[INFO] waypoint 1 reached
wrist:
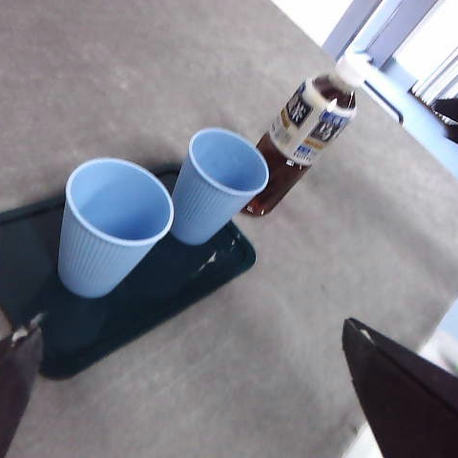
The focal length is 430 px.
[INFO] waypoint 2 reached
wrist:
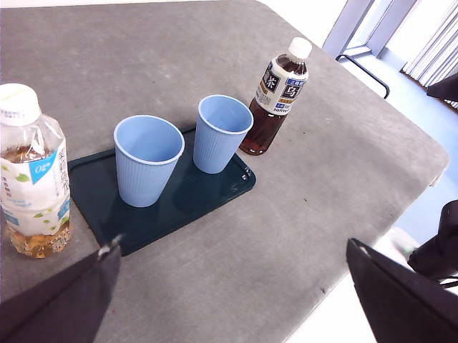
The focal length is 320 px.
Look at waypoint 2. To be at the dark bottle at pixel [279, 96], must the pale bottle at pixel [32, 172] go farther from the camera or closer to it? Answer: farther
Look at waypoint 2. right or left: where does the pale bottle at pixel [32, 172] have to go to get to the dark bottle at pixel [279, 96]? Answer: right
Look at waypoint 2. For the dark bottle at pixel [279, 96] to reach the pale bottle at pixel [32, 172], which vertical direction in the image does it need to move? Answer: down
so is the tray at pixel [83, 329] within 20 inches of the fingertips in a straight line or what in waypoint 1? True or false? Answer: true
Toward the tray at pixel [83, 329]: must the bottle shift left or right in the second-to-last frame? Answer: left
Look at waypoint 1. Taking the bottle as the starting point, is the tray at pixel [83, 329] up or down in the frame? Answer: down
